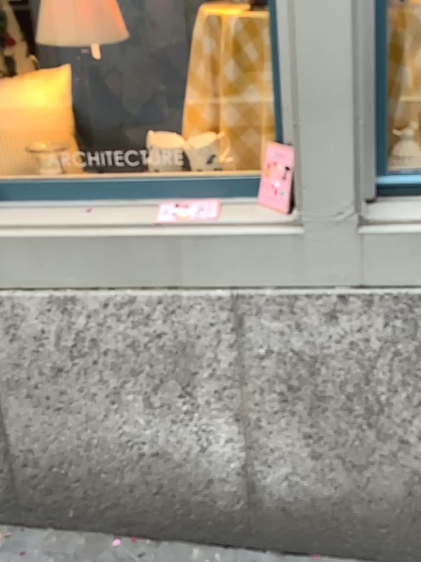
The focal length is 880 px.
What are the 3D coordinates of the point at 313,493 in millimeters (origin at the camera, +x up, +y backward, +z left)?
(-538, -2208, -259)

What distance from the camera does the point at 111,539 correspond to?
232 centimetres

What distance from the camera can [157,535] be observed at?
2.32 metres

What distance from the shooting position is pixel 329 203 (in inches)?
76.2

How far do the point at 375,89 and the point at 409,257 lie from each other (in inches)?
14.9

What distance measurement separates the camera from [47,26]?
2.07 metres

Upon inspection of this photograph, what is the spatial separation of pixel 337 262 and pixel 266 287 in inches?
7.0

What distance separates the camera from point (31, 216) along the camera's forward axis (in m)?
2.15

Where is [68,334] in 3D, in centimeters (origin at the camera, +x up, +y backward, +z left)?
(-13, -217, 34)

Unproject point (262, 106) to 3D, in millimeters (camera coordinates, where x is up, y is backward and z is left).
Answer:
(437, -2199, -130)

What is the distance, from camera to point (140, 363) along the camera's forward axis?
216 cm

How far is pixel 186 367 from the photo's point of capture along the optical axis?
2144 millimetres

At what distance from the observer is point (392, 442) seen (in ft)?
6.93

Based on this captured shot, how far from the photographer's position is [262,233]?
200 centimetres
